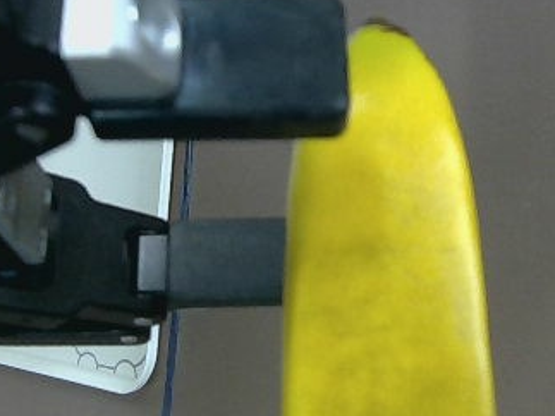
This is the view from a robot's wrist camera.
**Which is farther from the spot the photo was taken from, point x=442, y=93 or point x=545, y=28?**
I think point x=545, y=28.

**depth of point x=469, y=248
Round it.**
About 13 centimetres.

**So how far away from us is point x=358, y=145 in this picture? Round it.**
Close to 14 centimetres.

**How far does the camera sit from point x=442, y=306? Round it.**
The camera is 13 centimetres from point x=442, y=306.

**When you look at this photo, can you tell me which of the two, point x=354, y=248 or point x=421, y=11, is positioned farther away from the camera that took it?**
It's point x=421, y=11.

